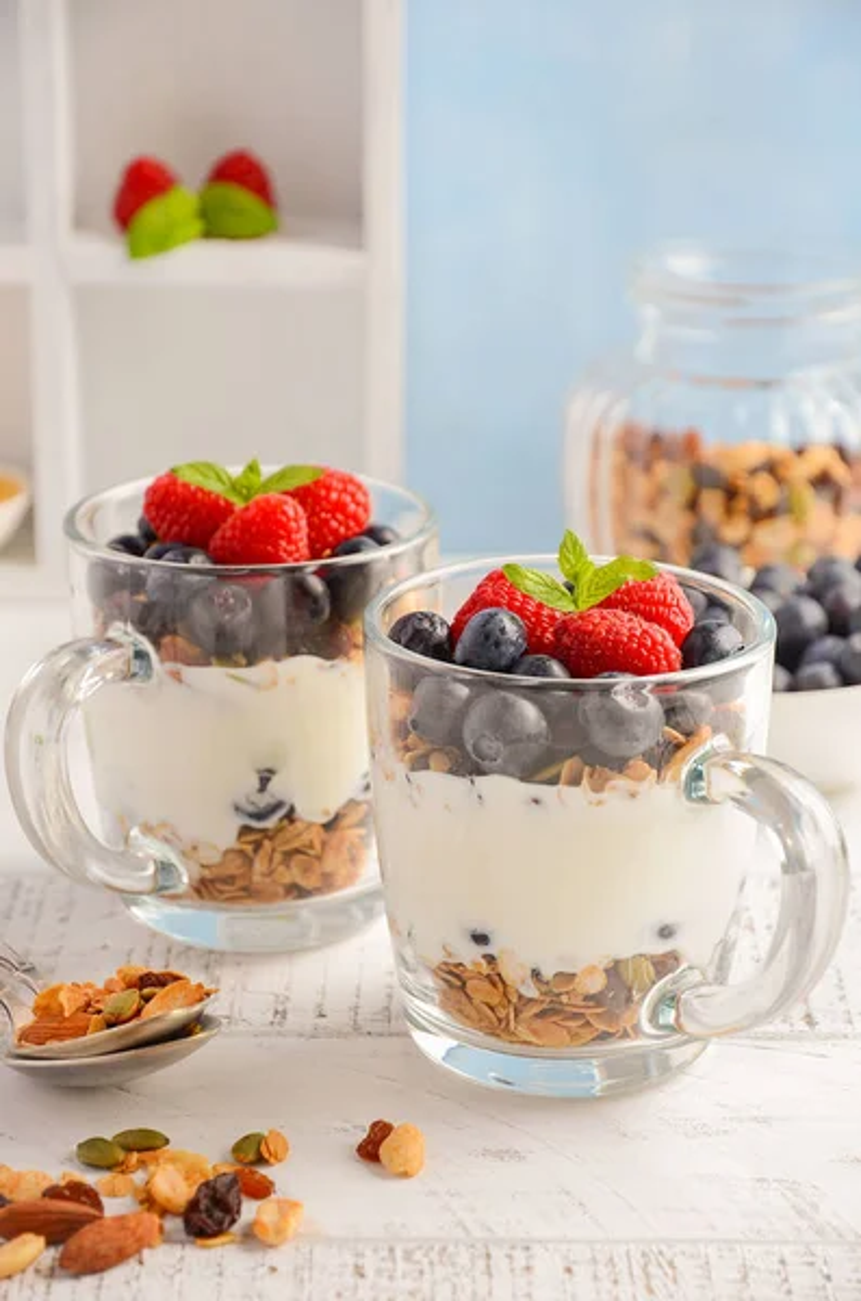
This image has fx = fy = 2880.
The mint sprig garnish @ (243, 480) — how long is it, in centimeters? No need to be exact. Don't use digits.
three centimetres
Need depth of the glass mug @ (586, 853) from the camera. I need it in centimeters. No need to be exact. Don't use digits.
fifty-seven centimetres
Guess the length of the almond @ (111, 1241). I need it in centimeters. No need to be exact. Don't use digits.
two centimetres
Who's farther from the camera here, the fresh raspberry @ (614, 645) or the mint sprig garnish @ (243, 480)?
the mint sprig garnish
